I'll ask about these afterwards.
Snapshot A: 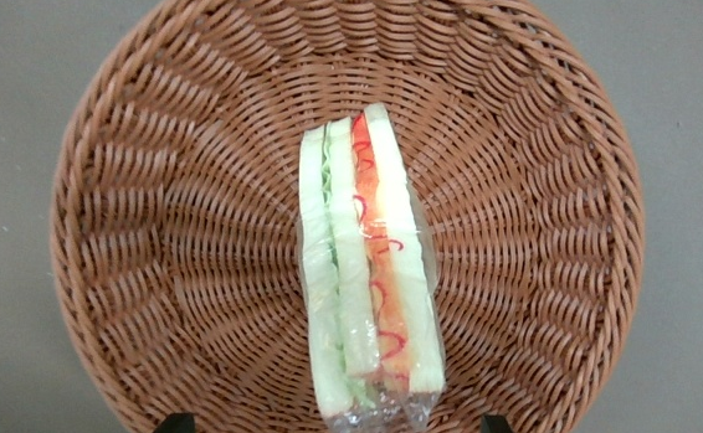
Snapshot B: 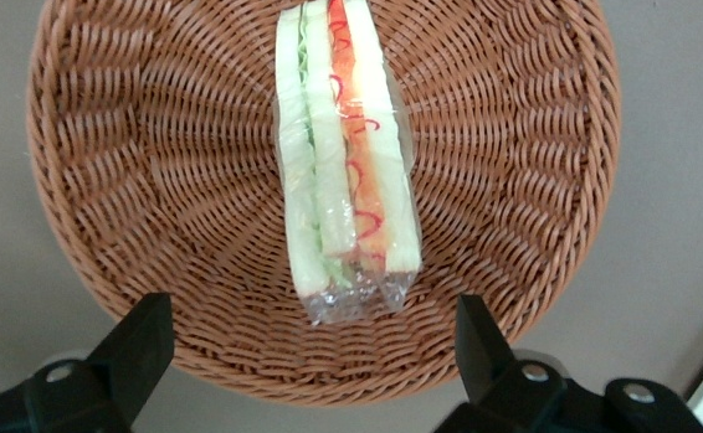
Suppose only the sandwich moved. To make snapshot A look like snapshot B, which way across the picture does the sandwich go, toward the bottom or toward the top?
toward the top
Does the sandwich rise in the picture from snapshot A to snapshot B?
yes
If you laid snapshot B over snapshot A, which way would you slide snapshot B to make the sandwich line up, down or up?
down
